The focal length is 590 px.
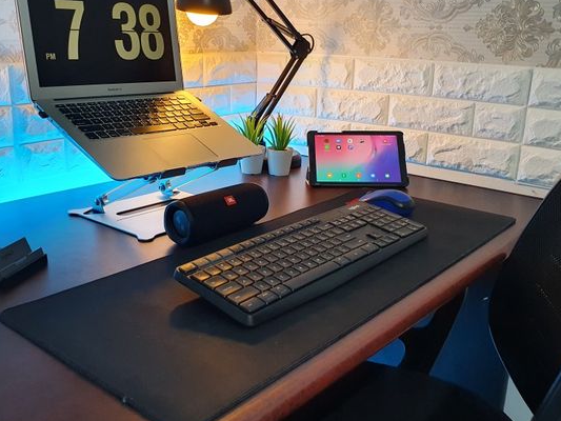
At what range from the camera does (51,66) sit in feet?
3.63

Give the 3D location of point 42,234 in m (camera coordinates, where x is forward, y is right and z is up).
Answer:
(1.01, -0.42, -0.04)

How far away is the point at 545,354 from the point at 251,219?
0.50 meters

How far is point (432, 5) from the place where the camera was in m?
1.43

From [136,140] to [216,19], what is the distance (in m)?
0.65

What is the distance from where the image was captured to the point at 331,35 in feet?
5.35

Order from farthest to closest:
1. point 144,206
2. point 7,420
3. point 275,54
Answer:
point 275,54
point 144,206
point 7,420

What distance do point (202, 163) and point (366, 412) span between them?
550 mm

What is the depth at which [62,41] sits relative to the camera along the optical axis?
3.69ft

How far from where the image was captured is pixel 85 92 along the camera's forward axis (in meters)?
1.16

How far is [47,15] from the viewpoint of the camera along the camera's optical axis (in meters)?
1.09

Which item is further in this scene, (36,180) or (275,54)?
(275,54)

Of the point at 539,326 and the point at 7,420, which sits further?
the point at 539,326

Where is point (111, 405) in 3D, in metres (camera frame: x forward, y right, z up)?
(0.55, -0.16, -0.18)

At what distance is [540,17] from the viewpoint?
130cm

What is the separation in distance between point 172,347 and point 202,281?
0.11m

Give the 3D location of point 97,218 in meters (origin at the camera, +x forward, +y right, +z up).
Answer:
(1.09, -0.34, -0.01)

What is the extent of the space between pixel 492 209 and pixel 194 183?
2.14ft

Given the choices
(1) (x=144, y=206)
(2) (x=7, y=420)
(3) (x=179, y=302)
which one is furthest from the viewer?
(1) (x=144, y=206)

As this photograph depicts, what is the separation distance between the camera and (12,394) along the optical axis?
56 cm

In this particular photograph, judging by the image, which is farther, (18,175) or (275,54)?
(275,54)

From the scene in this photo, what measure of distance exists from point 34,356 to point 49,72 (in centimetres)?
66

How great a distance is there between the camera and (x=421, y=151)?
153cm
